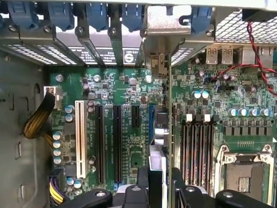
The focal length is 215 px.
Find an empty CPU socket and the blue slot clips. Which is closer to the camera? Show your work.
Empty CPU socket: pixel (245, 177), depth ≈ 26.5 cm
Blue slot clips: pixel (98, 13), depth ≈ 11.9 cm
Comparison: 11.9 < 26.5
Closer: blue slot clips
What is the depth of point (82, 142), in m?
0.235
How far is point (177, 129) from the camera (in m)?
0.254
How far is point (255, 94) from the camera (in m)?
0.258
